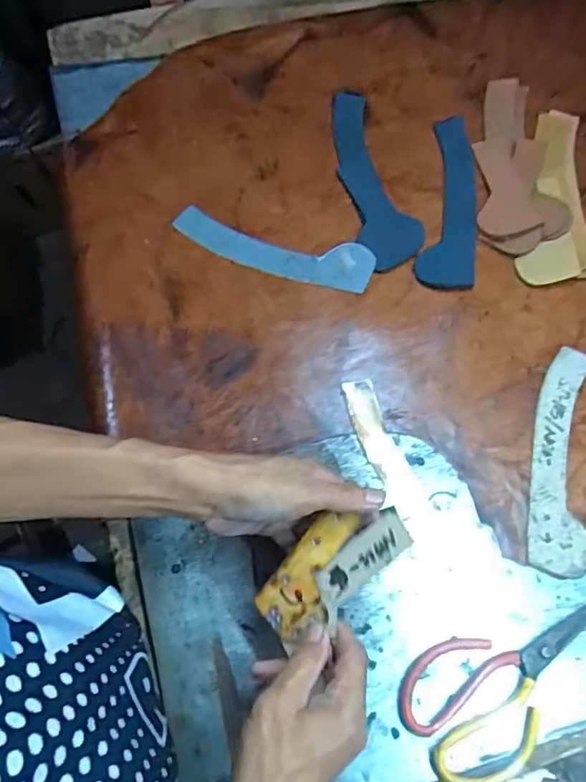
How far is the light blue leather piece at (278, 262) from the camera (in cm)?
55.6
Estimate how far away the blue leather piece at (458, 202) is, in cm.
57.0
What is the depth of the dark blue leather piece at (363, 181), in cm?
57.9
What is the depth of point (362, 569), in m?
0.391
